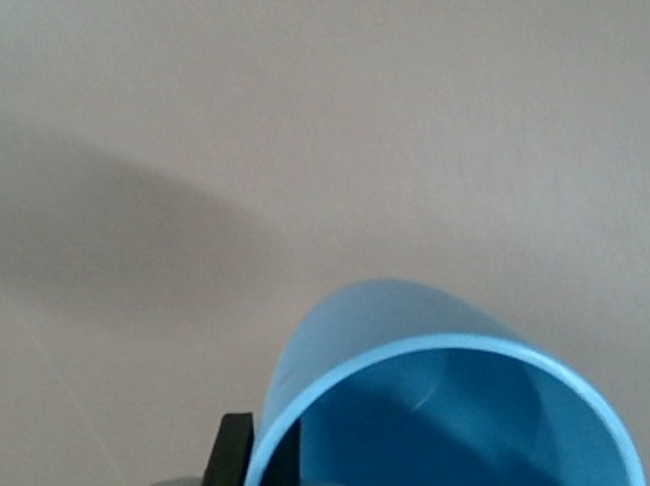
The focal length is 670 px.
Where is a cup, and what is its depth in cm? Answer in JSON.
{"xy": [419, 402], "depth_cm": 22.8}
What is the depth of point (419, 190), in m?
0.332
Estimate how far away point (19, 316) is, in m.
0.322
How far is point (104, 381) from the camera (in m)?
0.331
